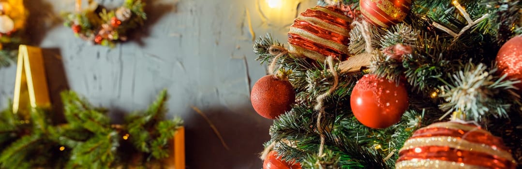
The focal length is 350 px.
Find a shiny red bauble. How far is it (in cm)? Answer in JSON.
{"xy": [378, 102], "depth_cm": 34.9}
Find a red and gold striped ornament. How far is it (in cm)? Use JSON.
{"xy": [320, 33], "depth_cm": 45.6}
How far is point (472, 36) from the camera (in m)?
0.422
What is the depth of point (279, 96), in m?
0.441
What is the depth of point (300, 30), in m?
0.463
